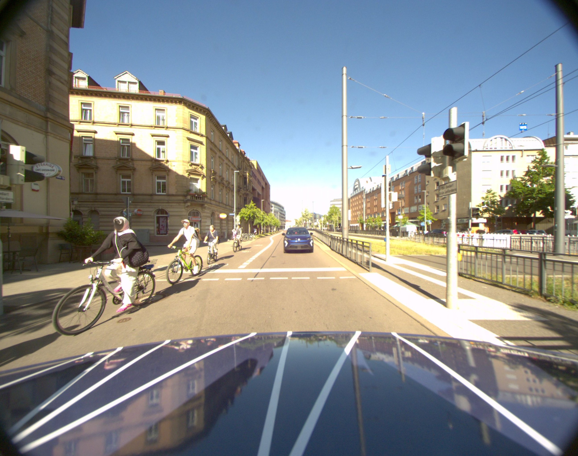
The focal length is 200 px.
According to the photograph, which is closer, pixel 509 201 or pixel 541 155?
pixel 541 155

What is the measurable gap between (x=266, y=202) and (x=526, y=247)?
71008mm

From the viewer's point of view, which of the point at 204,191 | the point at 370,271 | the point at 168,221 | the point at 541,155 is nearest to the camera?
the point at 370,271

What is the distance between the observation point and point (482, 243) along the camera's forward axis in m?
15.1

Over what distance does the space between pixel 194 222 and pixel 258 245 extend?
9339 millimetres

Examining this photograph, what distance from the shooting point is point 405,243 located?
1947 cm

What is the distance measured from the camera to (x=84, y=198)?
69.2ft

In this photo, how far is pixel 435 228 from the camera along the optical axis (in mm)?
49701

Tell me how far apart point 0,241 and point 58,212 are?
2062 mm

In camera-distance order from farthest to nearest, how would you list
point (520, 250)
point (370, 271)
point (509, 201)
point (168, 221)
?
point (509, 201), point (168, 221), point (520, 250), point (370, 271)

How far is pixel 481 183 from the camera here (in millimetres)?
37638

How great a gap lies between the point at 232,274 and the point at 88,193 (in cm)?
2399

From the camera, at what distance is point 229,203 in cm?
3329

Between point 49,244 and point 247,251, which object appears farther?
point 247,251

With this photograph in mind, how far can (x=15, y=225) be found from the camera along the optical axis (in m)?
7.74

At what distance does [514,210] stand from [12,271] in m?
55.9

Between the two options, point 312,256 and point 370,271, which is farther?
point 312,256

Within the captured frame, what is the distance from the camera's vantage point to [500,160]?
3911 cm

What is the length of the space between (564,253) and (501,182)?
1523 inches

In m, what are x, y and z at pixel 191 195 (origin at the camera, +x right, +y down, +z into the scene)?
(-10.86, -3.82, 22.33)

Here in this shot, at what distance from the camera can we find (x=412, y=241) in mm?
19110

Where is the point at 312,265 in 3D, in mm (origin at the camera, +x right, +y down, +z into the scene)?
(974, 1515, 8753)

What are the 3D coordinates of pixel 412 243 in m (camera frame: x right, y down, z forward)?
(11.32, 1.19, 18.77)
